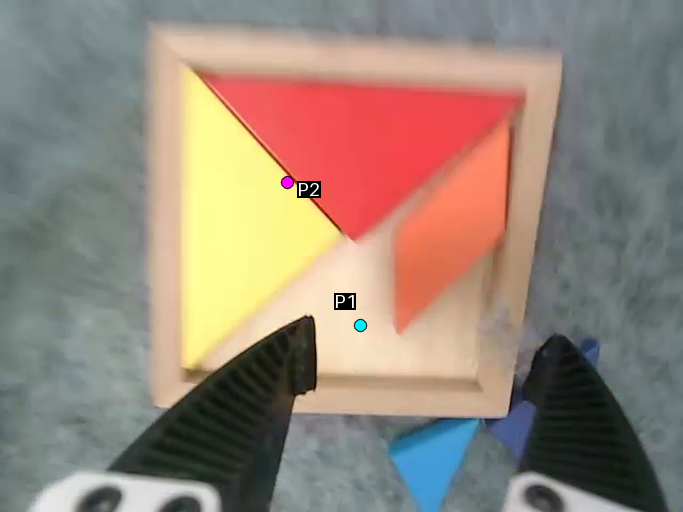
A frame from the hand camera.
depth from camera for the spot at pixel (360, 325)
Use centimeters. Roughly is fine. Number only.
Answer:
17
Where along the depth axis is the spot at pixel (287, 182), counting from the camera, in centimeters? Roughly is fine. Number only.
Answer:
16
